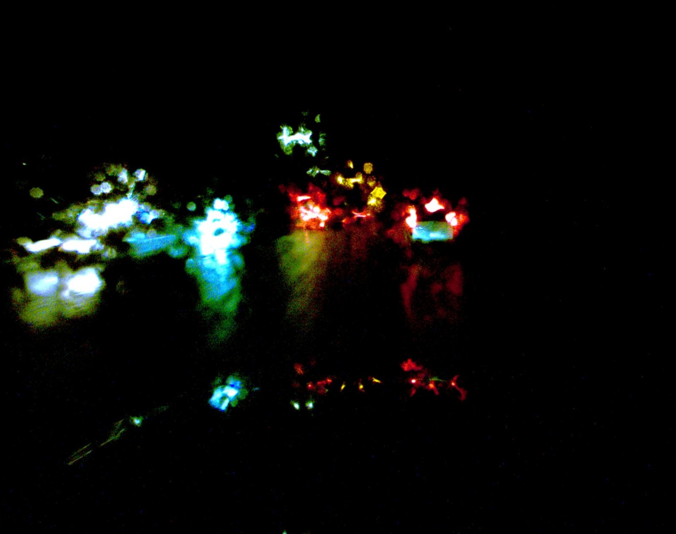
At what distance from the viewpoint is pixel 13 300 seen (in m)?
8.07

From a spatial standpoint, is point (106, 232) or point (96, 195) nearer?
point (106, 232)

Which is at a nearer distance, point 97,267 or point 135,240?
point 97,267

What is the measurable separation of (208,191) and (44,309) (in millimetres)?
14353

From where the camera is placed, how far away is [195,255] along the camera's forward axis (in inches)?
646

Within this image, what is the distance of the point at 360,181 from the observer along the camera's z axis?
63304 millimetres

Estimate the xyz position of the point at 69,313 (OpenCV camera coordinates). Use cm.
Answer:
(-438, 72, 731)

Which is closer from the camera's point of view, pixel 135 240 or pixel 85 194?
pixel 135 240

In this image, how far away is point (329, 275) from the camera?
1030 cm

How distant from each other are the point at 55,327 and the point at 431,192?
11.1m

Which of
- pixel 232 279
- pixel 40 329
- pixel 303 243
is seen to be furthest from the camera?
pixel 303 243

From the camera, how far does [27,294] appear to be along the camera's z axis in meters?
9.21

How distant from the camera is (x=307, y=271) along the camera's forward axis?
11.2 meters

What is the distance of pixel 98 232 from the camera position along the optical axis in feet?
50.1

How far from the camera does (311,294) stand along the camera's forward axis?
793cm

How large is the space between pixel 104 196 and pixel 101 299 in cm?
1663

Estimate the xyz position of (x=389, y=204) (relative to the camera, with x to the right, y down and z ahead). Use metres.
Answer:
(1.79, -2.12, 14.36)

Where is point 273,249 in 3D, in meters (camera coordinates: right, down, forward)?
(-3.38, -0.93, 22.36)

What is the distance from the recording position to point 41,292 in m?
8.77

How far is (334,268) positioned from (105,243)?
8849 mm

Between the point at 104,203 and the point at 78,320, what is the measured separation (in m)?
18.4

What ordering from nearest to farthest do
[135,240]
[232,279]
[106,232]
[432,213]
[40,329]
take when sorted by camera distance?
1. [40,329]
2. [432,213]
3. [106,232]
4. [135,240]
5. [232,279]

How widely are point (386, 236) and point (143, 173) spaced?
5331 centimetres
